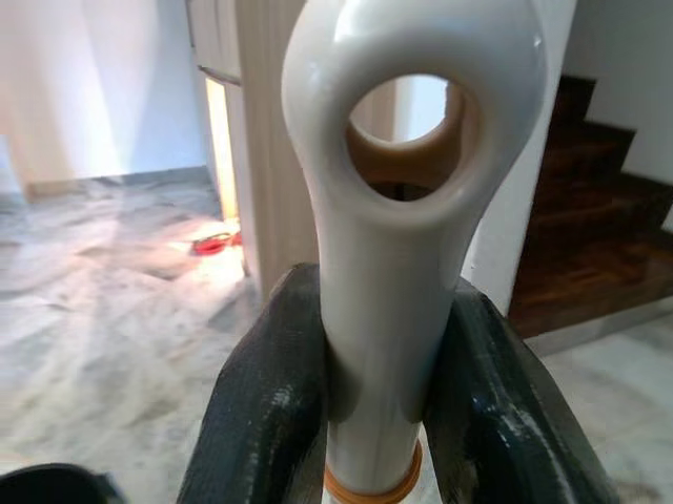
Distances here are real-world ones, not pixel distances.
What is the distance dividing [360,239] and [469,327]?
27mm

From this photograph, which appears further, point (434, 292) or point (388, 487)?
point (388, 487)

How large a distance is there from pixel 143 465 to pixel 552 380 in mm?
1072

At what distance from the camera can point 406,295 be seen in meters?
0.059

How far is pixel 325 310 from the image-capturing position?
0.067 m

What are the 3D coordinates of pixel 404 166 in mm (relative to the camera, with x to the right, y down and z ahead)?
(9, -13, 65)

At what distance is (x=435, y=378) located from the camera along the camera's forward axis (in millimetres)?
75

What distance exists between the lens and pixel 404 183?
64 mm

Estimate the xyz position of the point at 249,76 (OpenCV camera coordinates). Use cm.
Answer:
(-22.3, -42.9, 104.3)

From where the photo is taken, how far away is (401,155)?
0.215 feet

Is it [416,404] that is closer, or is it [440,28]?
[440,28]

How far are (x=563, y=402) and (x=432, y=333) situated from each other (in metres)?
0.021

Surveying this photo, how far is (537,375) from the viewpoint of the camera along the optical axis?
0.064m

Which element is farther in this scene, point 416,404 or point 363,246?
point 416,404

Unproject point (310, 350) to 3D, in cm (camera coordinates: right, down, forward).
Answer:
(-0.5, 1.5, 6.5)

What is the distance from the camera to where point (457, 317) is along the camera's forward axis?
7.2 cm

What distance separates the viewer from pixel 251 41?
101.9 cm

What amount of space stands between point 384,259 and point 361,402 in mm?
30

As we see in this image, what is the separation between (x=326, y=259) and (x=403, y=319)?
0.55 inches

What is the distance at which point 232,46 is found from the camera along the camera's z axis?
1.083m

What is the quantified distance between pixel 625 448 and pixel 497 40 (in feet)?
3.894
